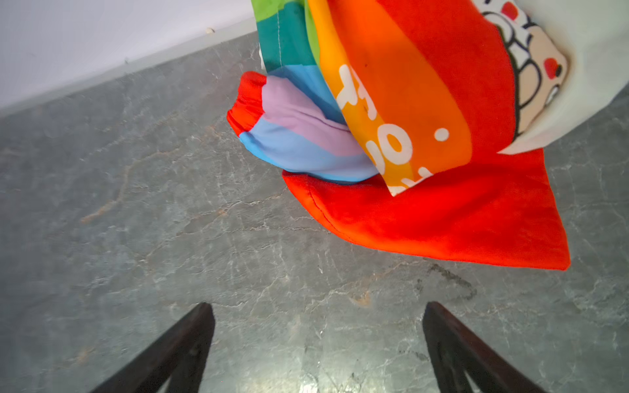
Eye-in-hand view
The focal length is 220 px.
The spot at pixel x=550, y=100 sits 5.7 inches from the camera.
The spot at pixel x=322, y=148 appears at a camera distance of 6.5 inches.
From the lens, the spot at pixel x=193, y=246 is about 10.5 inches away.
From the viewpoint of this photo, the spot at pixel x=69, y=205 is 12.9 inches away.
